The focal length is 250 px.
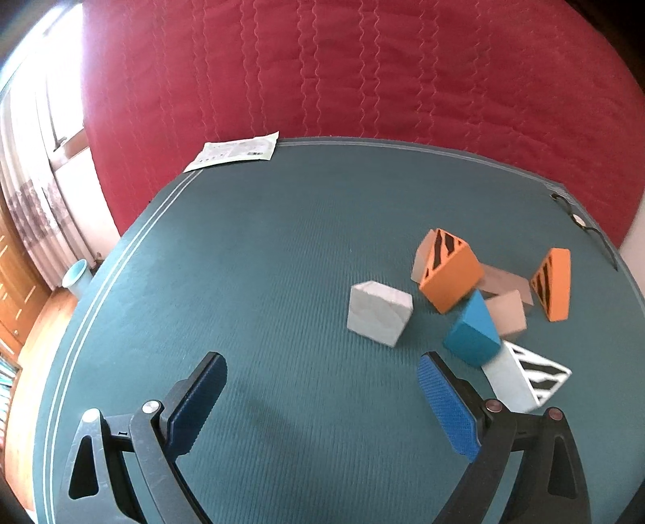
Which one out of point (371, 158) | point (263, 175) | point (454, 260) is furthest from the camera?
point (371, 158)

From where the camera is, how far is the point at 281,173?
0.947ft

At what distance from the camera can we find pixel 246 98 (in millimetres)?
340

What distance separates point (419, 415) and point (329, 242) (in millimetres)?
143

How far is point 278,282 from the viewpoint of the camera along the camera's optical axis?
175mm

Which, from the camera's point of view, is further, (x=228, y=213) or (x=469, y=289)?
(x=228, y=213)

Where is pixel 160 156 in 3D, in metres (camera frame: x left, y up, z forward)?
(0.365, 0.283, 0.418)

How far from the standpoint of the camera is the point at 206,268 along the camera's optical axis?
7.40 inches

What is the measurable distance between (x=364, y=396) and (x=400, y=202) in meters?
0.193

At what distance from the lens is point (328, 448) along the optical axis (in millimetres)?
104

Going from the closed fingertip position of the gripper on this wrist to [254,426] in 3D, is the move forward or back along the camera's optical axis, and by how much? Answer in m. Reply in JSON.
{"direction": "back", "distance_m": 0.019}

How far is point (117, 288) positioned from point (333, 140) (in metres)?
0.375

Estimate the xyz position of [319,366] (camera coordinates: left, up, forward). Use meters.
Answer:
(0.002, -0.046, 0.134)

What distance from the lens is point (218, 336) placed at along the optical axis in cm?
14.7

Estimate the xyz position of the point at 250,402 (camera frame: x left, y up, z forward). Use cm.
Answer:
(4.0, -6.4, 12.1)

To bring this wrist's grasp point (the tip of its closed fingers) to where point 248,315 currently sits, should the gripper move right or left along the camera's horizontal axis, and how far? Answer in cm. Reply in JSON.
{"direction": "left", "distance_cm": 4.9}

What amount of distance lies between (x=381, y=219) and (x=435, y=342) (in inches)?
4.91

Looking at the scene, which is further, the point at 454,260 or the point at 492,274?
the point at 492,274

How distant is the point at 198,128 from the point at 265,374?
484 mm

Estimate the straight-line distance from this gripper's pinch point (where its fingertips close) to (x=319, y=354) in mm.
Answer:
11

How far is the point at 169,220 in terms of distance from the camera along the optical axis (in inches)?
9.48

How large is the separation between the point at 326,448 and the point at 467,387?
73 millimetres

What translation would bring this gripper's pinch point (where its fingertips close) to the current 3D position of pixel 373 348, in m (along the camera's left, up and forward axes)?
(-0.029, -0.003, 0.009)

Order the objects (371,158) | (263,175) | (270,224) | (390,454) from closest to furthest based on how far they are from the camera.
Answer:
(390,454), (270,224), (263,175), (371,158)

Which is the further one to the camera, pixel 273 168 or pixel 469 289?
pixel 273 168

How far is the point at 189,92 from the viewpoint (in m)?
0.321

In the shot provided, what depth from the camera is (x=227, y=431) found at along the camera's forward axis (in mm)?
109
